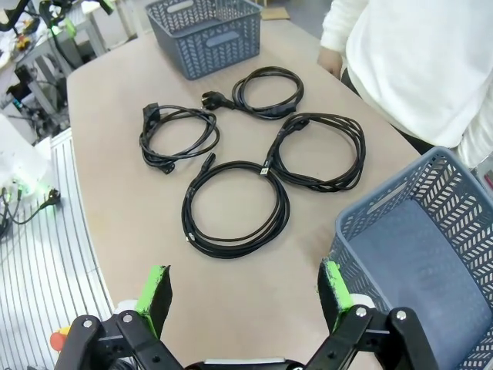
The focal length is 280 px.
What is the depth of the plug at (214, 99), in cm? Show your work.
True span: about 5.5 cm
Opposite edges: (201, 101), (228, 99)
Span in pixels = sqrt((228 - 201)^2 + (101 - 99)^2) = 27 px
Distance = focal length * true span / span in pixels = 280 * 5.5 / 27 = 57.0 cm
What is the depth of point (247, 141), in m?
0.507
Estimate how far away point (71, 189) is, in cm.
66.6
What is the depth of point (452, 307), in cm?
31.7
